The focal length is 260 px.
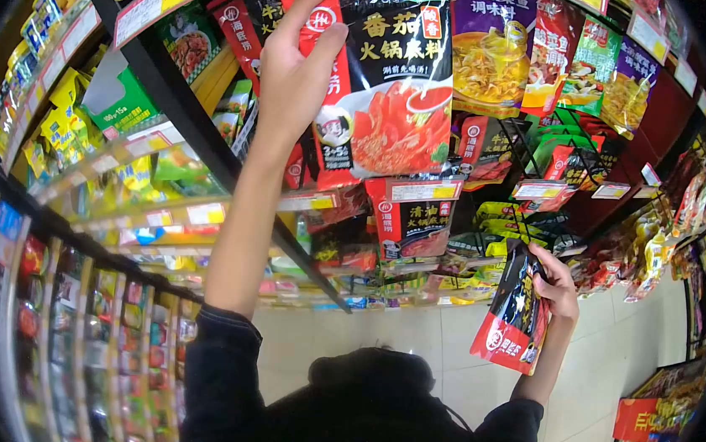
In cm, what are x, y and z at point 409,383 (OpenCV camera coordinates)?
(13.3, 37.1, 49.6)

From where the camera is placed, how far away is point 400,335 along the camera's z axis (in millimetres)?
1437

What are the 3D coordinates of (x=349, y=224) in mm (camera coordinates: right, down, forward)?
(-9, 10, 722)

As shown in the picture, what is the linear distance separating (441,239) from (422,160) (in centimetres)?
26.9

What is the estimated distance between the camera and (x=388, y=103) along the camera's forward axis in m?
0.218

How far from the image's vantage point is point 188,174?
0.368 m

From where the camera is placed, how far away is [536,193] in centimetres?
31.4

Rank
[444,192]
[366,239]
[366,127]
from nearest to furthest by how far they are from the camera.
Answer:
1. [366,127]
2. [444,192]
3. [366,239]

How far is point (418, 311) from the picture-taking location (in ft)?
4.621

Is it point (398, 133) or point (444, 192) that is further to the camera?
point (444, 192)

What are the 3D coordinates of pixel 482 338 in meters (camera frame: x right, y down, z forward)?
(0.152, 0.135, 0.249)

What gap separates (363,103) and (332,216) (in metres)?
0.363

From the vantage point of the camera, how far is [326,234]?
0.714m

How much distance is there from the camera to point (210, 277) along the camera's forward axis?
266mm

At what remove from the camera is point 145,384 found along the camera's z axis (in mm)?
793

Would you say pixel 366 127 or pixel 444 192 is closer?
pixel 366 127

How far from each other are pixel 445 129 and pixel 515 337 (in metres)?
0.275

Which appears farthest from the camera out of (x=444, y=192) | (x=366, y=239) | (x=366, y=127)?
(x=366, y=239)

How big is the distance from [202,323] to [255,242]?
0.142 metres

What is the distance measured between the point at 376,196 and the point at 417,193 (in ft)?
0.312

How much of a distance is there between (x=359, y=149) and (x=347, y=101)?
50 mm

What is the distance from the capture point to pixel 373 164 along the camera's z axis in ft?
0.846
